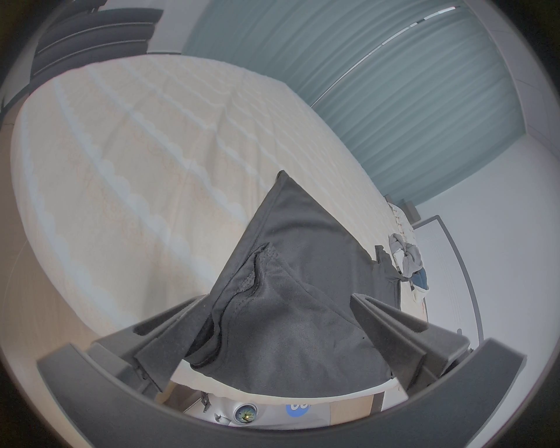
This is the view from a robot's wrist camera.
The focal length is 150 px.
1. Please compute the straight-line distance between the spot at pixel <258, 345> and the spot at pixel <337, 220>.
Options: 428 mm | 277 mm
277 mm
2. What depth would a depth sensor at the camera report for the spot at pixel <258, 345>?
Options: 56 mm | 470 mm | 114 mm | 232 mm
114 mm
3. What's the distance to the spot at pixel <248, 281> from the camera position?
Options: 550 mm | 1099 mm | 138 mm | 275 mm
138 mm
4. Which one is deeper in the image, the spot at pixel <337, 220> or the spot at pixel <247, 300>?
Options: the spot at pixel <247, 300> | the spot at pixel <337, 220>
the spot at pixel <337, 220>
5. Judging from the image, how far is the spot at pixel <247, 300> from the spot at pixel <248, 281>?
18 mm.
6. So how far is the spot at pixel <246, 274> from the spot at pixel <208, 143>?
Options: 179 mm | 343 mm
179 mm
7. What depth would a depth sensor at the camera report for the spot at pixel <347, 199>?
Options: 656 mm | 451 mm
451 mm
